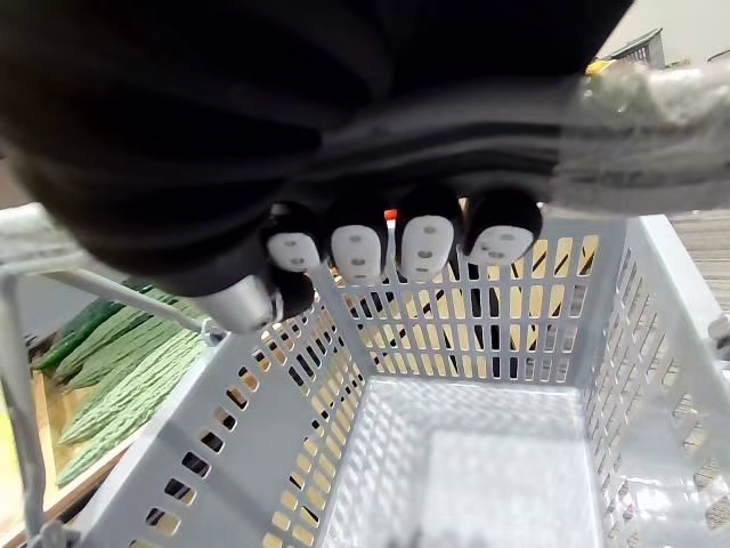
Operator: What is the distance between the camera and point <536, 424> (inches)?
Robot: ~12.7 in.
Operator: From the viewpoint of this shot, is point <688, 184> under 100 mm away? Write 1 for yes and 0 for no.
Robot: 1
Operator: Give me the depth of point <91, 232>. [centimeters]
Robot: ~6.1 cm.
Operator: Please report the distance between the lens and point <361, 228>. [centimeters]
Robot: ~7.8 cm.
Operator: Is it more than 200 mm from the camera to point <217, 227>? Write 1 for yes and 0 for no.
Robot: 0
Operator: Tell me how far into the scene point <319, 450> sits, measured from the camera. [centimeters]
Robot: ~30.1 cm.
